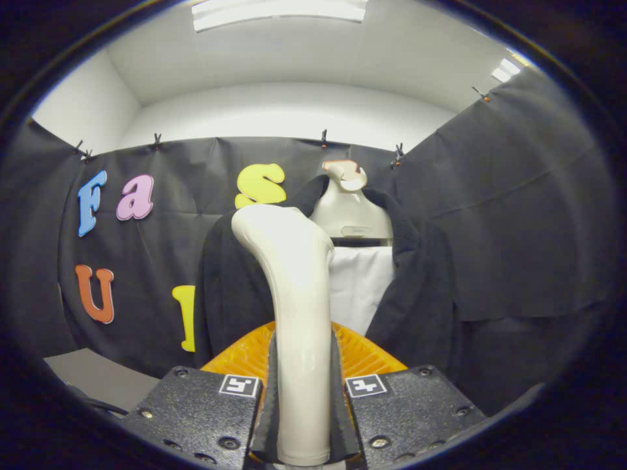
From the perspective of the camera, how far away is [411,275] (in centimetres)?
26.0

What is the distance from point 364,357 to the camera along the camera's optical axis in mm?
88

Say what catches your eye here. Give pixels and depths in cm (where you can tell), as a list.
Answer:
- dark coat [413,287]: 25.3 cm
- white shirt [358,284]: 26.8 cm
- pale stand [349,215]: 31.5 cm
- steamer [296,313]: 10.8 cm
- black cloth wall [511,209]
- long light [280,10]

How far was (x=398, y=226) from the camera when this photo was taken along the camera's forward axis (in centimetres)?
30.1

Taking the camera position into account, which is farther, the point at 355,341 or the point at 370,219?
the point at 370,219

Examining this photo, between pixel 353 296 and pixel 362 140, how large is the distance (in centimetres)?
105.4

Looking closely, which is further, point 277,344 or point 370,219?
point 370,219

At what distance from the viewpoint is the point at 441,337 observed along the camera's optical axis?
0.243m

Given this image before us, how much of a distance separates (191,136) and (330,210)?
1039 mm

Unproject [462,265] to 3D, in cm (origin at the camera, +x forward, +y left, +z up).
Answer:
(51.6, -45.6, -10.3)

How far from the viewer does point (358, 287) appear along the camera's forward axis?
266mm

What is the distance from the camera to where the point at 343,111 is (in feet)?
3.314

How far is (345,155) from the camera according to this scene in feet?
3.152

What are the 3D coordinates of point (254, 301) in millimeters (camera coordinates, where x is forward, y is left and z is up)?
(226, 68, -88)

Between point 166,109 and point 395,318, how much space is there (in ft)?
5.820

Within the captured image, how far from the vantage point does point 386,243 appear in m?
0.310

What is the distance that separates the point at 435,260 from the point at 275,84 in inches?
54.39

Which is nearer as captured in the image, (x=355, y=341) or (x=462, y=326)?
(x=355, y=341)
